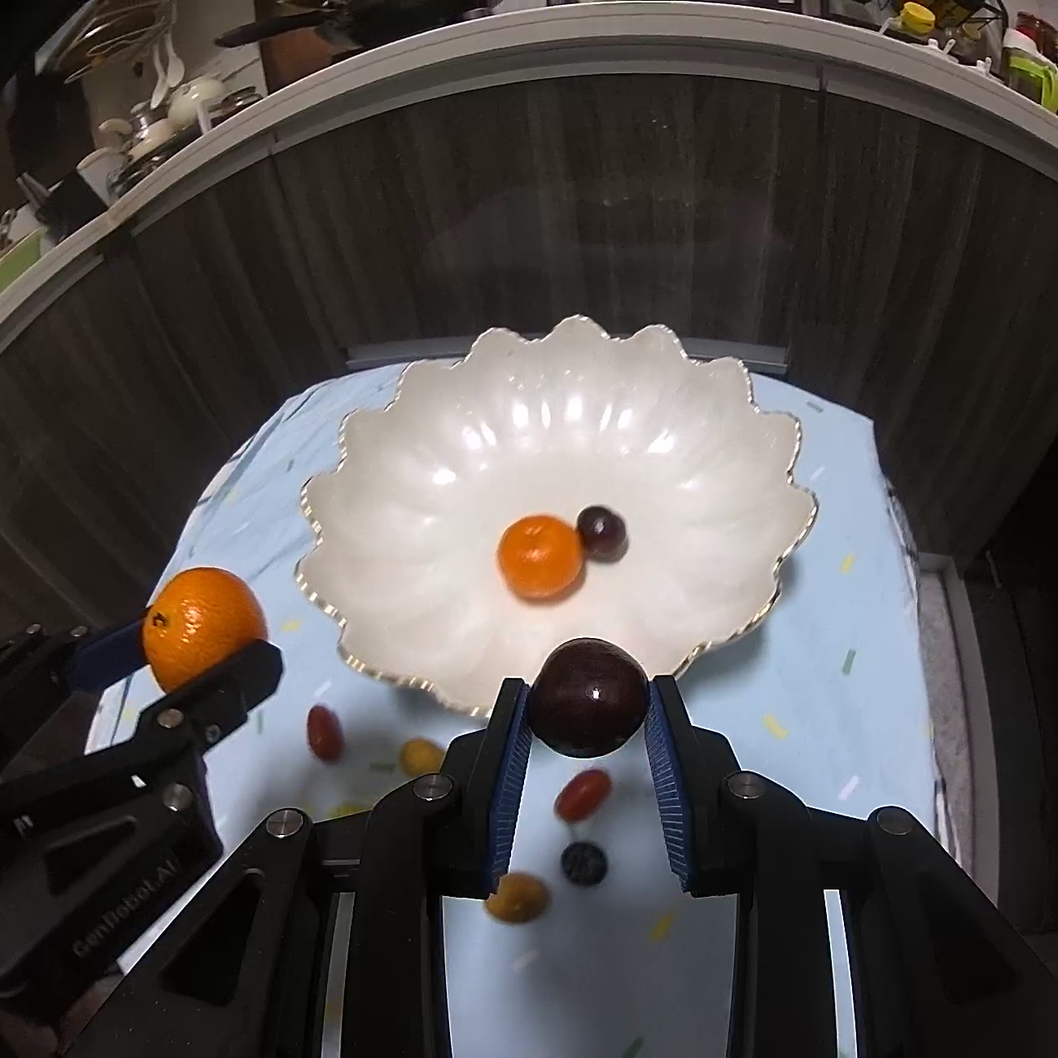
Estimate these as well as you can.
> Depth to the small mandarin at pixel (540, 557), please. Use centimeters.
I'd say 26.1cm.
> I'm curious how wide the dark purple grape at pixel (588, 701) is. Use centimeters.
Best guess: 2.6cm.
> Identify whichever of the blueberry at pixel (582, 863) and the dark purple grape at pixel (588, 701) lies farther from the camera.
My answer is the blueberry.
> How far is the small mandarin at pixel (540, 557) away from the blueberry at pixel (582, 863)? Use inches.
Looks like 6.0in.
